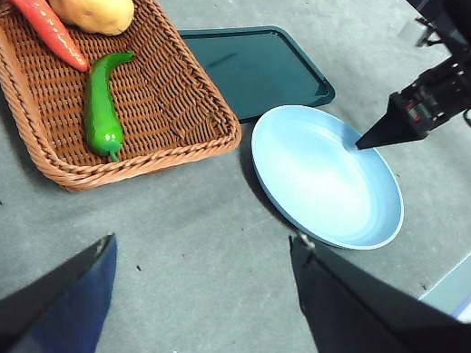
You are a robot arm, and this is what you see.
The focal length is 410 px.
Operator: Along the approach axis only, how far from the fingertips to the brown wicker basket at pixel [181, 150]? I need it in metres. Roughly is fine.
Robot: Close to 0.22 metres.
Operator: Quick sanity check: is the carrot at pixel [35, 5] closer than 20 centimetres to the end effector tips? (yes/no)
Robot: No.
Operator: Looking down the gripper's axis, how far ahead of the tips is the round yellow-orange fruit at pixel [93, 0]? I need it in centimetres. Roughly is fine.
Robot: 35 centimetres from the fingertips.
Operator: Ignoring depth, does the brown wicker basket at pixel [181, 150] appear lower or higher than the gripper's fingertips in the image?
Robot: In the image, the brown wicker basket at pixel [181, 150] appears higher than the gripper's fingertips.
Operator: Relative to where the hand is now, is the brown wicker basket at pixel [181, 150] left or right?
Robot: Left.
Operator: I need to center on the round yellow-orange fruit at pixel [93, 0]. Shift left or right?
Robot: My answer: left.
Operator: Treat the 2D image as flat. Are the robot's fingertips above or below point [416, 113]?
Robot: The robot's fingertips appear below point [416, 113] in the 2D image.
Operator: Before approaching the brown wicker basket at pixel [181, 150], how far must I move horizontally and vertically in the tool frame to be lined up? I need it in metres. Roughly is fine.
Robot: Move 0.02 metres to the left and 0.04 metres down.
